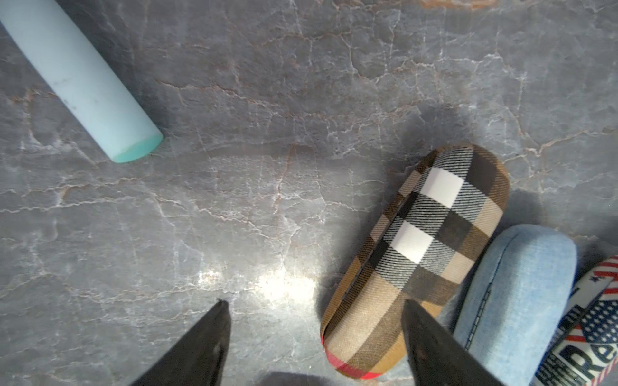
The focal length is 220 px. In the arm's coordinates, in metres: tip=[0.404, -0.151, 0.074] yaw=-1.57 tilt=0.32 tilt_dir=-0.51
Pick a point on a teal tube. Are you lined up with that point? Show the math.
Teal tube: pixel (112, 122)
Going straight down, the gripper lands at: (297, 251)
Offset right in the image ≈ -0.087 m
Offset up in the image ≈ 0.078 m
Image right, in the arm's axes = (cos(yaw), sin(yaw)) = (cos(-1.57), sin(-1.57)) = (0.001, -1.000)
Image up, in the arm's axes = (-sin(yaw), cos(yaw)) = (1.000, 0.001)
Move = offset right × image right + offset up × image up = -0.087 × (0.001, -1.000) + 0.078 × (1.000, 0.001) = (0.078, 0.087) m
New position = tip + move = (0.404, -0.151) + (0.078, 0.087) = (0.482, -0.064) m
Length of the move = √(0.078² + 0.087²) = 0.117 m
Lined up (within 0.02 m)? 0.117 ≥ 0.02, so no
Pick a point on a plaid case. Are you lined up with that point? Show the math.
Plaid case: pixel (426, 242)
Going straight down, the gripper lands at: (297, 251)
Offset right in the image ≈ 0.066 m
Offset up in the image ≈ 0.019 m
Image right, in the arm's axes = (cos(yaw), sin(yaw)) = (cos(-1.57), sin(-1.57)) = (0.001, -1.000)
Image up, in the arm's axes = (-sin(yaw), cos(yaw)) = (1.000, 0.001)
Move = offset right × image right + offset up × image up = 0.066 × (0.001, -1.000) + 0.019 × (1.000, 0.001) = (0.019, -0.066) m
New position = tip + move = (0.404, -0.151) + (0.019, -0.066) = (0.423, -0.217) m
Length of the move = √(0.019² + (-0.066)²) = 0.069 m
Lined up (within 0.02 m)? 0.069 ≥ 0.02, so no
